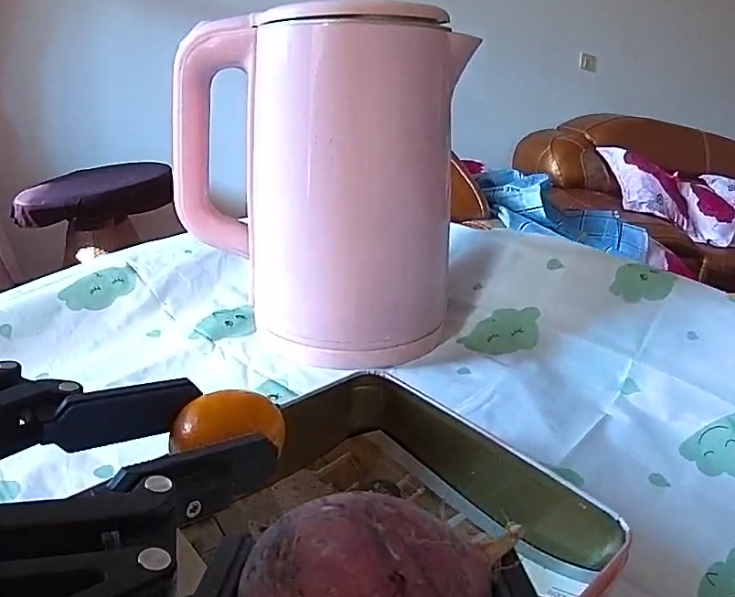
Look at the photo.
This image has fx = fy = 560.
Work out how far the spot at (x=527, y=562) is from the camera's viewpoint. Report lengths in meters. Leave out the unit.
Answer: 0.21
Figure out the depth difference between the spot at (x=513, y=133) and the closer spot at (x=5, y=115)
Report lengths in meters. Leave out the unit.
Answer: 0.66
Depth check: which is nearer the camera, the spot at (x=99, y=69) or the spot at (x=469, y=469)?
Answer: spot at (x=469, y=469)
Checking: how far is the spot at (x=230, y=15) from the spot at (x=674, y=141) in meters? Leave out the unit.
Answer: 2.21
